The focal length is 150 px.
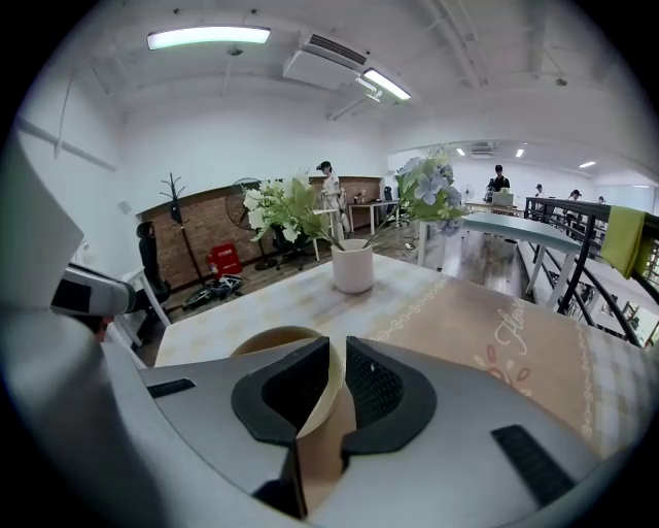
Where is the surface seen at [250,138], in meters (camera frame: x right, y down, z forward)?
(-1.431, -1.997, 1.895)

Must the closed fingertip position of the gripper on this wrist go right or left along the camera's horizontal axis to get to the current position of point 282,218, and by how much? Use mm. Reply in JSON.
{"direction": "left", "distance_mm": 102}

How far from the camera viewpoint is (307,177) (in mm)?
307

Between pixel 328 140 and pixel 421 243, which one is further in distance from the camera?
pixel 328 140

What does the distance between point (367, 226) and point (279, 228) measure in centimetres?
256.3

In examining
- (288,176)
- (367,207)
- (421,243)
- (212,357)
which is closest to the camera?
(212,357)

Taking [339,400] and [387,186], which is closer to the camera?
[339,400]

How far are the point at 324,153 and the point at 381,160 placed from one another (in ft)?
5.508

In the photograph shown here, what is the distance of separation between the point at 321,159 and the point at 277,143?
895 millimetres

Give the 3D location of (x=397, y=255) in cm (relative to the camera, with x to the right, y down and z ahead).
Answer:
(87.3, -12.0, 225.8)

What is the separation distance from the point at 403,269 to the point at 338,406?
31.6 cm

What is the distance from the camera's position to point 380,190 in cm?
390.8

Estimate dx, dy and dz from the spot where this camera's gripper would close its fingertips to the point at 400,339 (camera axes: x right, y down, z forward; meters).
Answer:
(0.088, 0.051, 0.084)

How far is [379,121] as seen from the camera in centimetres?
314.0

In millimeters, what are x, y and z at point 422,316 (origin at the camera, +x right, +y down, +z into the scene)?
(131, 84, 222)

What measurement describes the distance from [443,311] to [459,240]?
10.229ft

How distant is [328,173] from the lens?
7.632 feet

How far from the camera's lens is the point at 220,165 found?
180.5cm

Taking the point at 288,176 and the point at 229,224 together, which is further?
the point at 229,224

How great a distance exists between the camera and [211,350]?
186 millimetres

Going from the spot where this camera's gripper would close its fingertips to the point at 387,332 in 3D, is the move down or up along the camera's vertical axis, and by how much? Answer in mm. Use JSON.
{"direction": "down", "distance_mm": 46}

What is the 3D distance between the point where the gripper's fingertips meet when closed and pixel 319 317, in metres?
0.151

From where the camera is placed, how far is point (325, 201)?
2.503 m

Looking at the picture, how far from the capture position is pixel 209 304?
5.286 ft

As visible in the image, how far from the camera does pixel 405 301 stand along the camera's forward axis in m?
0.261

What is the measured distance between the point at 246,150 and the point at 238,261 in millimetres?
1826

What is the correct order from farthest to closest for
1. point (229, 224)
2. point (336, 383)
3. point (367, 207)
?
point (367, 207), point (229, 224), point (336, 383)
